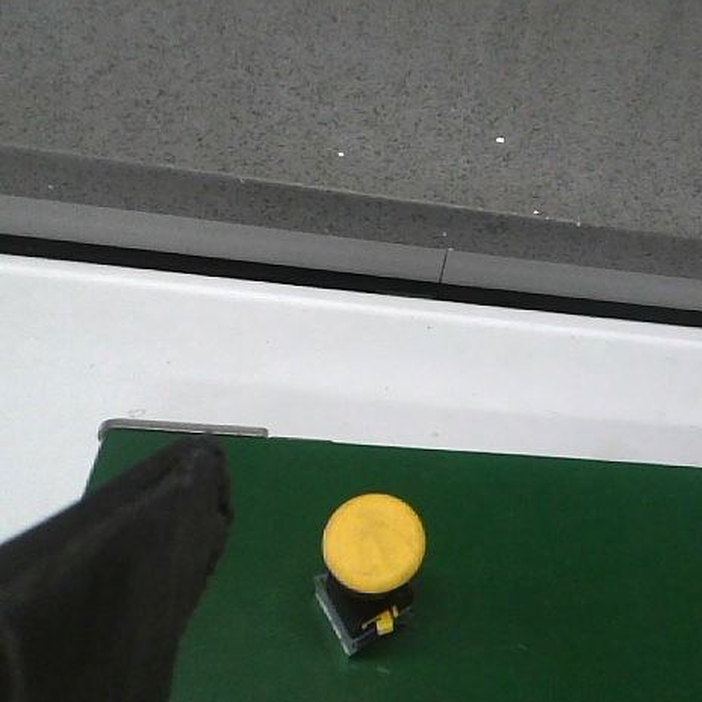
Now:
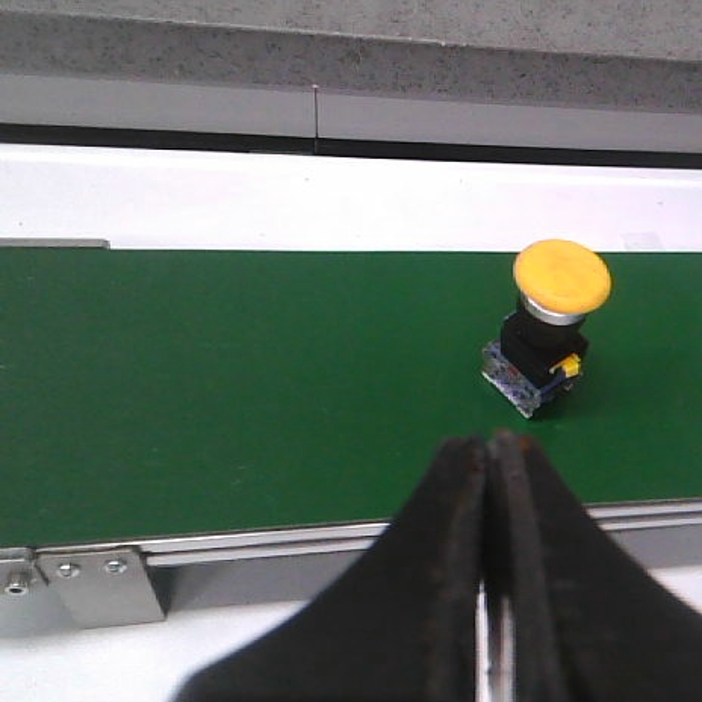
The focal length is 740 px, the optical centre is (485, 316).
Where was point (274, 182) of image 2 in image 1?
[399, 329]
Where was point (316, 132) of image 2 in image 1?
[440, 278]
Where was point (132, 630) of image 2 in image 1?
out of view
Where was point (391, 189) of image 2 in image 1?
[507, 344]
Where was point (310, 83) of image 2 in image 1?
[447, 247]
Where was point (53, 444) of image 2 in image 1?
[218, 663]
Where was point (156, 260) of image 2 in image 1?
[309, 453]
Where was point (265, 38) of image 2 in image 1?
[413, 209]
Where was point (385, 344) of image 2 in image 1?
[517, 566]
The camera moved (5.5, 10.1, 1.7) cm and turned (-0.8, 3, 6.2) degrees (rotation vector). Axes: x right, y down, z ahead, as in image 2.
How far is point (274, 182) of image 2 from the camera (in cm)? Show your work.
In image 1: (399, 329)
Lens distortion: small
Corrected for the turn = (399, 329) rotated by (0.8, -3, -6.2) degrees = (361, 330)
Shift in y = 330 - 182 = 148 px
Pixels from centre = 330 - 316 = 14 px
Depth = (focal length * move down - pixels from centre * move ahead) / shift = (740 * 10.1 - 14 * 1.7) / 148 = (7474 - 23.8) / 148 = 7450.2 / 148 = 50.3 cm
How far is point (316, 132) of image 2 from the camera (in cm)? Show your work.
In image 1: (440, 278)
Lens distortion: small
Corrected for the turn = (440, 278) rotated by (0.8, -3, -6.2) degrees = (397, 275)
Shift in y = 275 - 132 = 143 px
Pixels from centre = 275 - 316 = -41 px
Depth = (focal length * move down - pixels from centre * move ahead) / shift = (740 * 10.1 - (-41) * 1.7) / 143 = (7474 - (-69.7)) / 143 = 7543.7 / 143 = 52.8 cm
